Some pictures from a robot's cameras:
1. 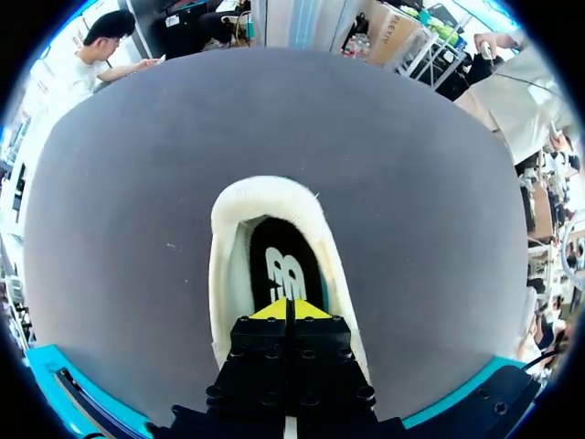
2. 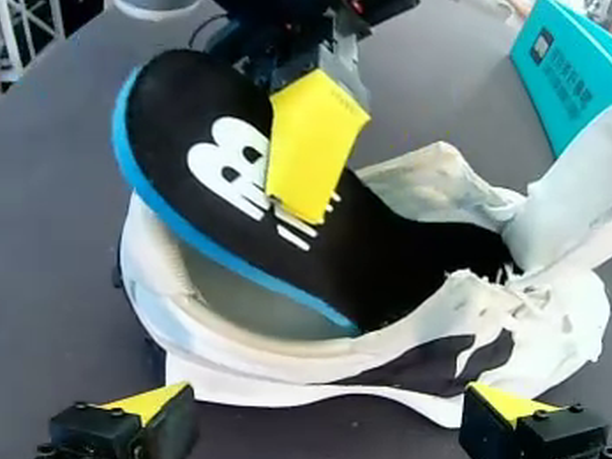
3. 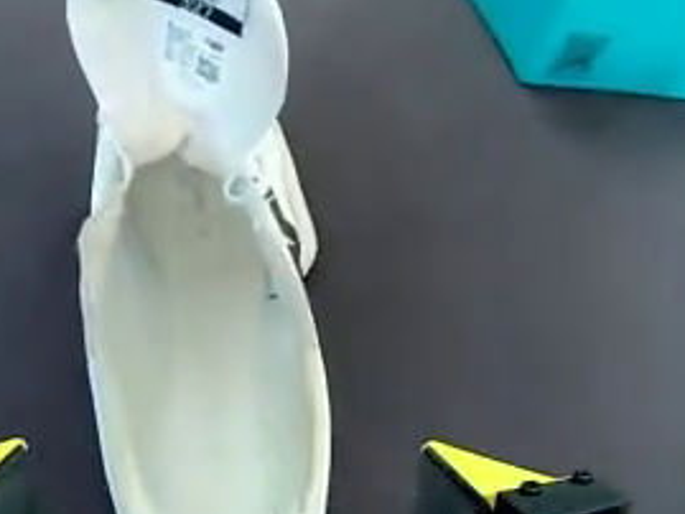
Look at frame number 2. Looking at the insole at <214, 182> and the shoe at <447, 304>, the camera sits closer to the insole.
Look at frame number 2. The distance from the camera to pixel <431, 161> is 5.4 inches.
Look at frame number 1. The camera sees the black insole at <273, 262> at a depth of 4.6 inches.
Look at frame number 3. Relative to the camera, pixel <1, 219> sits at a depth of 10.4 inches.
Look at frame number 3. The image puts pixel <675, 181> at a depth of 14.8 inches.
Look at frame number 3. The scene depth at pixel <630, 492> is 10.2 inches.
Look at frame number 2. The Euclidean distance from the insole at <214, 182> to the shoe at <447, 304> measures 3.1 inches.
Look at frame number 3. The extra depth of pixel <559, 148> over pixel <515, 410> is 3.7 inches.
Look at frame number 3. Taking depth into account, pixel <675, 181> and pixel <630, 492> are 9.7 inches apart.
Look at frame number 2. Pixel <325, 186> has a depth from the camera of 4.2 inches.
